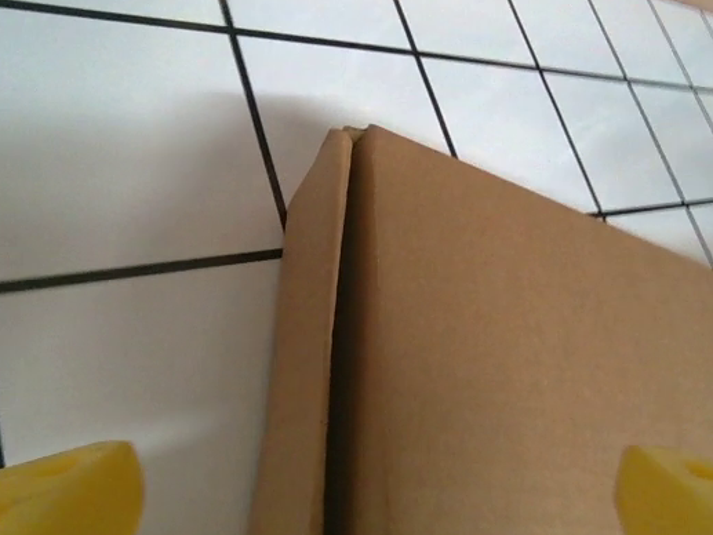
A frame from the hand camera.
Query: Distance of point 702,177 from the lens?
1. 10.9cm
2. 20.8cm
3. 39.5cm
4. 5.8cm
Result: 3
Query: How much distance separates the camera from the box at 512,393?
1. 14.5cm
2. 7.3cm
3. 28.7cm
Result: 1
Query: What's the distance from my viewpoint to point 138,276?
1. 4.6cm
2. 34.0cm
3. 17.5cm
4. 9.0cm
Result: 3
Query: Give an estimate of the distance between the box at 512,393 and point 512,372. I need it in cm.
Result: 0.6cm
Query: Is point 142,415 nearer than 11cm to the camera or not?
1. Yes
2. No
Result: 2
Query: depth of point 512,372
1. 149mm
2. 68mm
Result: 1
